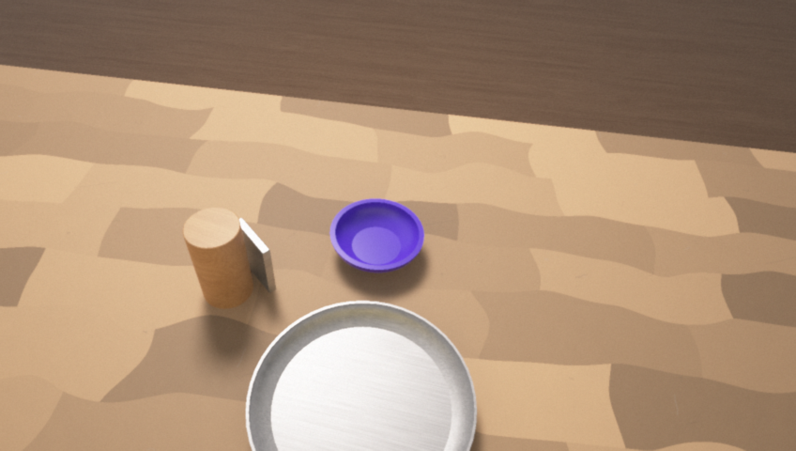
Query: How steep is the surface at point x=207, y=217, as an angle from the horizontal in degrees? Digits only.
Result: 0
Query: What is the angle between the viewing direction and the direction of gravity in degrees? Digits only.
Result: 42
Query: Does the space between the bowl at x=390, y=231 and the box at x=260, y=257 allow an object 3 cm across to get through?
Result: Yes
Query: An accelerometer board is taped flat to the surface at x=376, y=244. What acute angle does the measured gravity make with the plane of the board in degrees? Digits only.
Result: 90
